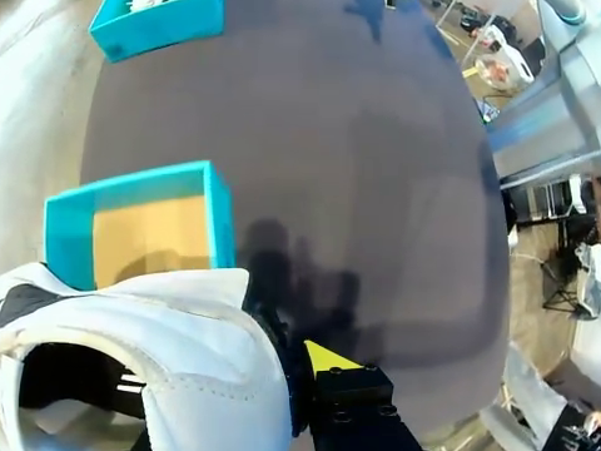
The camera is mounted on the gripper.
Measure the straight-line distance from the surface at <460, 98> to the surface at <333, 178>. Measure in m. No need to be exact.

0.45 m

Distance of the surface at <79, 222> from camera < 0.8 m? Answer yes or no.

Yes

Tell me the distance from the viewpoint to the surface at <61, 252>. Measure in m. No need to be exact.

0.30 m

If I'm looking through this camera, how far away is the surface at <333, 178>? Measure in m. No need to be exact.

0.48 m

